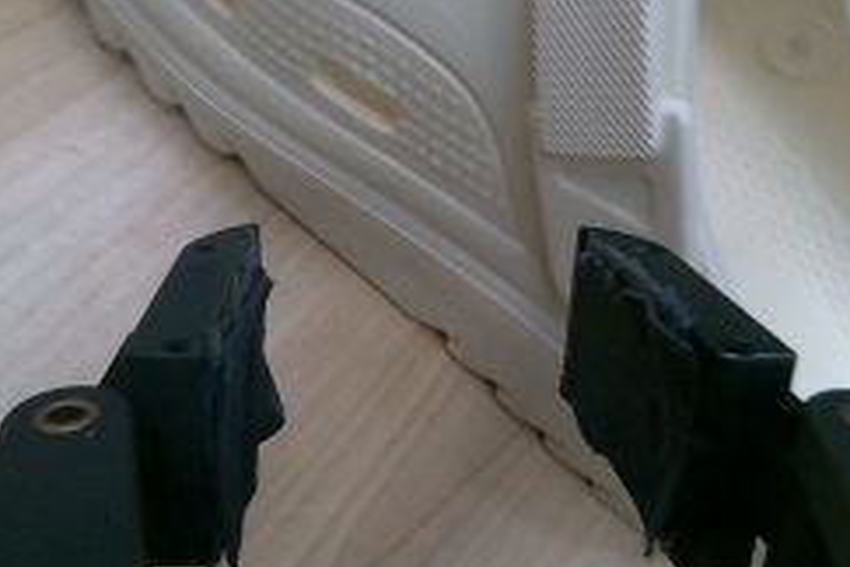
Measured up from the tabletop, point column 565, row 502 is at 0.0 centimeters.
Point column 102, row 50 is 0.0 centimeters above the tabletop.
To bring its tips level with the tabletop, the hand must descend 5.3 centimeters.
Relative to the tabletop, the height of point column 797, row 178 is 3.2 centimeters.
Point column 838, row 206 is 3.6 centimeters above the tabletop.
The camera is 15.1 centimeters above the tabletop.
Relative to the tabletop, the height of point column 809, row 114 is 4.0 centimeters.
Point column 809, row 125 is 3.9 centimeters above the tabletop.
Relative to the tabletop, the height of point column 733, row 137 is 2.6 centimeters.
